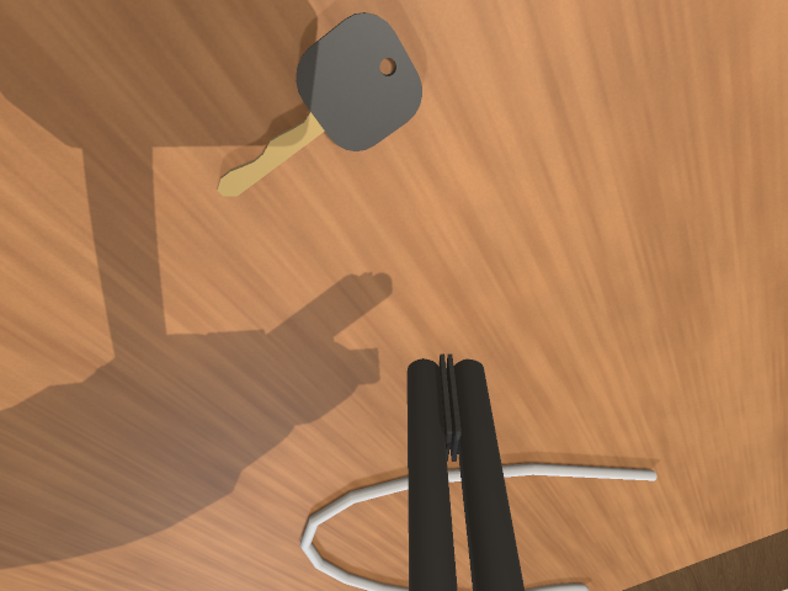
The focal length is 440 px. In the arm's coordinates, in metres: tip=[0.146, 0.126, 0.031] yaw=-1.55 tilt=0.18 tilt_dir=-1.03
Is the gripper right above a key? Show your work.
Key: at (342, 96)
Spot straight below the gripper: (406, 253)
Offset right in the image ≈ -0.017 m
Offset up in the image ≈ 0.046 m
Image right, in the arm's axes = (cos(yaw), sin(yaw)) = (cos(-1.55), sin(-1.55)) = (0.021, -1.000)
Image up, in the arm's axes = (-sin(yaw), cos(yaw)) = (1.000, 0.021)
Move = offset right × image right + offset up × image up = -0.017 × (0.021, -1.000) + 0.046 × (1.000, 0.021) = (0.046, 0.018) m
Goal = tip + move = (0.146, 0.126) + (0.046, 0.018) = (0.192, 0.144) m
Length of the move = √(0.046² + 0.018²) = 0.049 m
Lined up (within 0.02 m)? 0.049 ≥ 0.02, so no
